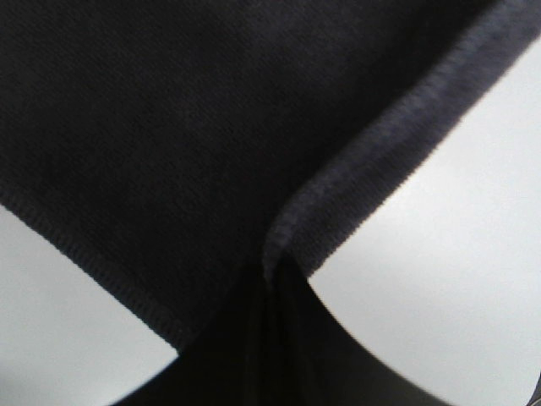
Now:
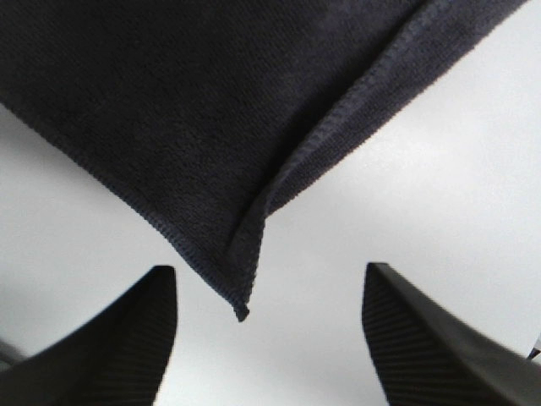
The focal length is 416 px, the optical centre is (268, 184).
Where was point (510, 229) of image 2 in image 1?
[492, 288]
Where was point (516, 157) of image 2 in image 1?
[488, 226]
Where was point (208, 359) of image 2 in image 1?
out of view
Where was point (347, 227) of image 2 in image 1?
[343, 302]
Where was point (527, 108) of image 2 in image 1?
[492, 185]
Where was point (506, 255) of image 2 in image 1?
[492, 311]
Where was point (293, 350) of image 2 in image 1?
out of view
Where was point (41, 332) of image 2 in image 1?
out of view
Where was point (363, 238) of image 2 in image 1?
[358, 310]
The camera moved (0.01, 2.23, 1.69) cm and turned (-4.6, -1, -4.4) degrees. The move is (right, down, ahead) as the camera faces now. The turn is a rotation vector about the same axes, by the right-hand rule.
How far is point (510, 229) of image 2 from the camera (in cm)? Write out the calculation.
Match in image 1: (492, 288)
Lens distortion: small
Corrected for the turn = (492, 288) rotated by (4.6, 1, 4.4) degrees = (490, 271)
Disparity in y = 271 − 229 = 42 px
Pixels from centre = 271 − 184 = 87 px
Depth = (focal length × move down − pixels from centre × move ahead) ÷ disparity = (416 × 2.23 − 87 × 1.69) ÷ 42 = (927.68 − 147.03) ÷ 42 = 780.65 ÷ 42 = 18.6 cm
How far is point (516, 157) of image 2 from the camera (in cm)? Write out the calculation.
Match in image 1: (488, 226)
Lens distortion: small
Corrected for the turn = (488, 226) rotated by (4.6, 1, 4.4) degrees = (493, 210)
Disparity in y = 210 − 157 = 53 px
Pixels from centre = 210 − 184 = 26 px
Depth = (focal length × move down − pixels from centre × move ahead) ÷ disparity = (416 × 2.23 − 26 × 1.69) ÷ 53 = (927.68 − 43.94) ÷ 53 = 883.74 ÷ 53 = 16.7 cm
